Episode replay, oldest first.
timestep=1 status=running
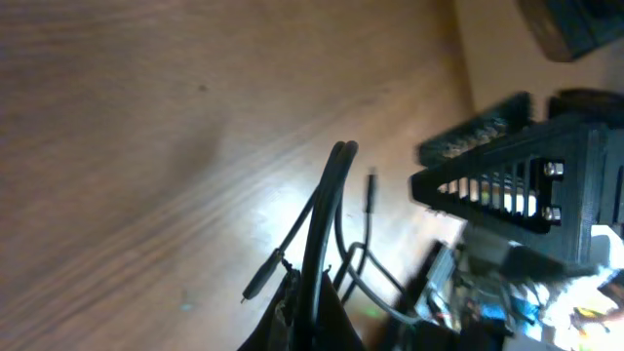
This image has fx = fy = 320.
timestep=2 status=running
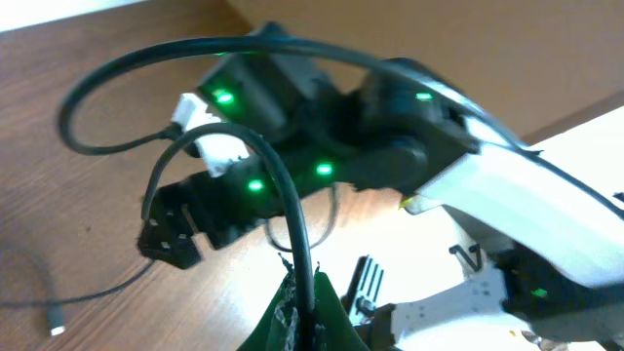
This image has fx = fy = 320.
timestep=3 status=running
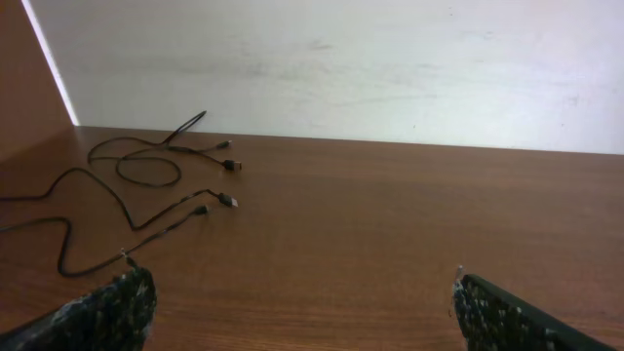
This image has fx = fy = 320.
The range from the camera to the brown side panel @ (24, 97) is 559 mm.
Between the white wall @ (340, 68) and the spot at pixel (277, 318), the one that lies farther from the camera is the white wall @ (340, 68).
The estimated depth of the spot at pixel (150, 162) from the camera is 530 mm.
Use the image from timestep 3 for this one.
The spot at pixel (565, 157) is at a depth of 575 mm.
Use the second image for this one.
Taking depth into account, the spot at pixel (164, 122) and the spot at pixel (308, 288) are 585 mm apart.
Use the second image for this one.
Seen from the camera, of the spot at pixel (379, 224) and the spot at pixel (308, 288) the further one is the spot at pixel (379, 224).
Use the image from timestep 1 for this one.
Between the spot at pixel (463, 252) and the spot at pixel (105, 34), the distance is 2989 mm.
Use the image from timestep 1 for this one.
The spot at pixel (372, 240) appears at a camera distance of 470 mm.
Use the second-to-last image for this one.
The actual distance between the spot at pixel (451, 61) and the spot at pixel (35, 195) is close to 802 mm.
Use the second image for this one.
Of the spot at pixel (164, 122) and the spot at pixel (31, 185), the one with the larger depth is the spot at pixel (164, 122).
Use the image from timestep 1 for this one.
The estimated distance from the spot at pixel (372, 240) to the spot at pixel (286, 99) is 246 mm.
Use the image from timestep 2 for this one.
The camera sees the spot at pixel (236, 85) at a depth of 195 mm.
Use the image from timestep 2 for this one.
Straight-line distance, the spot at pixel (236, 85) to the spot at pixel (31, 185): 398 mm.
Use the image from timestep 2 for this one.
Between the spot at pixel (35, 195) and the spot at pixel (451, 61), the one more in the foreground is the spot at pixel (35, 195).
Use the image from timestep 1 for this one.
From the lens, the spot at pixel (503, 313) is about 2256 mm away.
